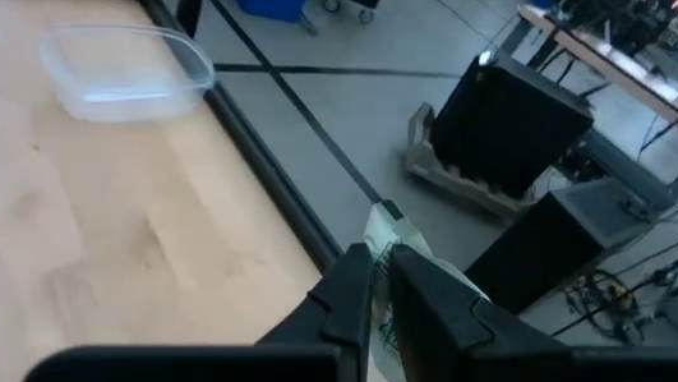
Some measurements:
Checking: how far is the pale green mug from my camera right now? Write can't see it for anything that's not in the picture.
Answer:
can't see it
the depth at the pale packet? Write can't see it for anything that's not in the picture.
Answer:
0.11 meters or so.
